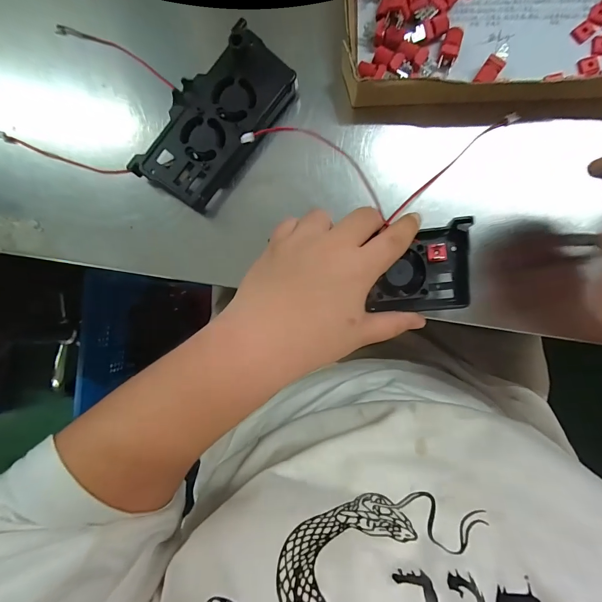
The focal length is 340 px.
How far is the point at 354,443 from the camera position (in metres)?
0.281

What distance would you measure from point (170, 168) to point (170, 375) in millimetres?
168

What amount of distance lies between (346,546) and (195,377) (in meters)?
0.133

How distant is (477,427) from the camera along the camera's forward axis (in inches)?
11.07

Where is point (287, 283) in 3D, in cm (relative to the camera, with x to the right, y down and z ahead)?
(-0.9, -1.1, 21.4)

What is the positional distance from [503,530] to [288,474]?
0.140m

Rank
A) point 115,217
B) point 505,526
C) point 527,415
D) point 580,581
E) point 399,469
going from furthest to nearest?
point 527,415 → point 115,217 → point 399,469 → point 505,526 → point 580,581

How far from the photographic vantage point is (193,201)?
27.8 centimetres

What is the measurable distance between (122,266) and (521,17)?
0.396 metres

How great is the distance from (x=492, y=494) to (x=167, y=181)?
33.1 cm

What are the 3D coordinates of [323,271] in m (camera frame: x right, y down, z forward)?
(0.014, -0.019, 0.214)

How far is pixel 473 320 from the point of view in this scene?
439 mm

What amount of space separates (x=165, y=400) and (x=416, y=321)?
0.613 feet

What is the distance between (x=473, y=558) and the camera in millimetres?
192

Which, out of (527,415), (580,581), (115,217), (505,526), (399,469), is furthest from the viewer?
(527,415)

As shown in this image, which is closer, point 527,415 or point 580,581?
point 580,581

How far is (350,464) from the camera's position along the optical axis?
0.264 m

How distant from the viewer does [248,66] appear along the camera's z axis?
27.2 centimetres

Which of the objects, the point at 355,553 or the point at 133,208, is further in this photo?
the point at 133,208

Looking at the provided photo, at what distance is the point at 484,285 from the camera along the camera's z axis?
428 millimetres

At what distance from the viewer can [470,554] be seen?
0.635 feet

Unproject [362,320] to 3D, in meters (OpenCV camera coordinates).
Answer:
(0.041, 0.013, 0.227)

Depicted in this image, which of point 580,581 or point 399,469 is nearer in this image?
point 580,581
